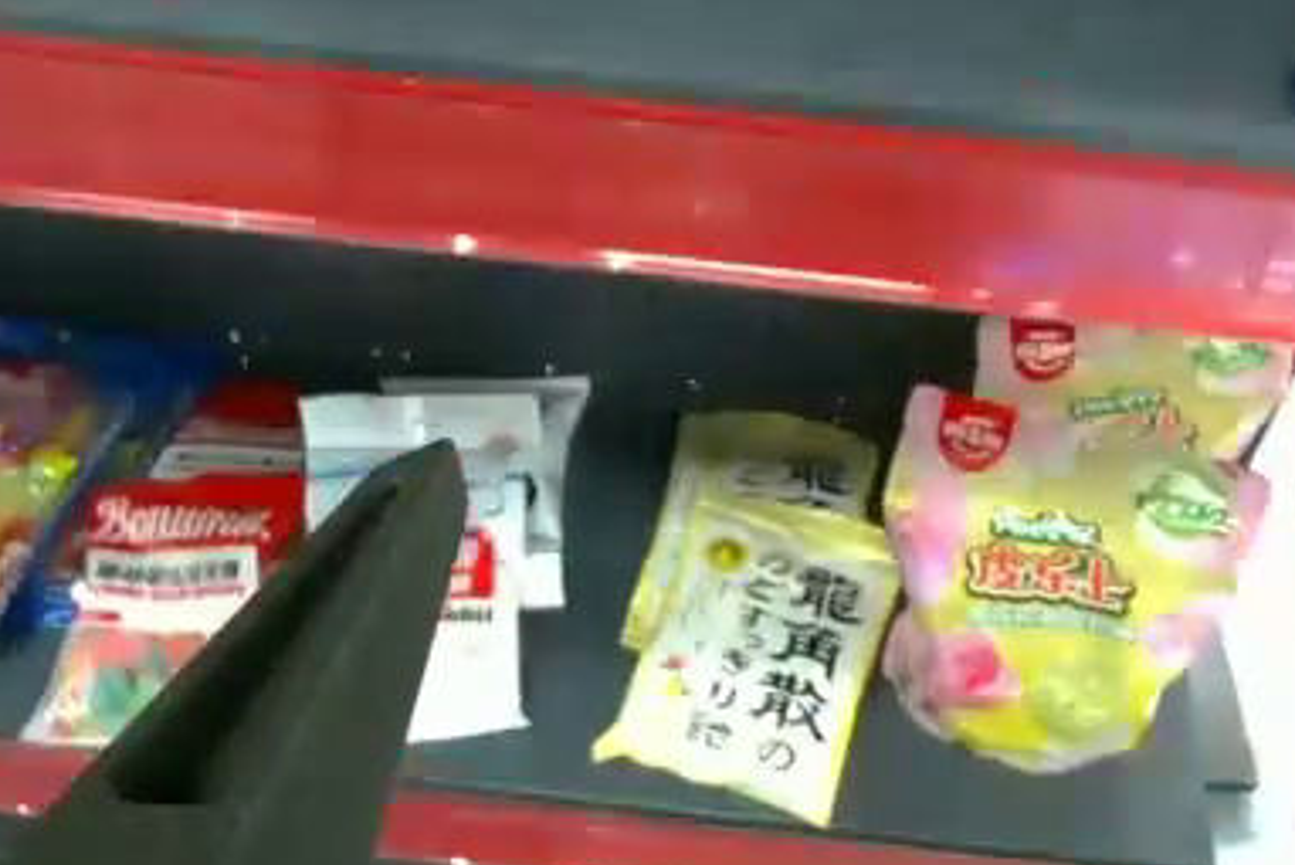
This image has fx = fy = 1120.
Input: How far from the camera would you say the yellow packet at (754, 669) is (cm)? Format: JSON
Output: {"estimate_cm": 62.0}
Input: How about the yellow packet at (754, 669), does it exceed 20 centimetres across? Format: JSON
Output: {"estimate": false}
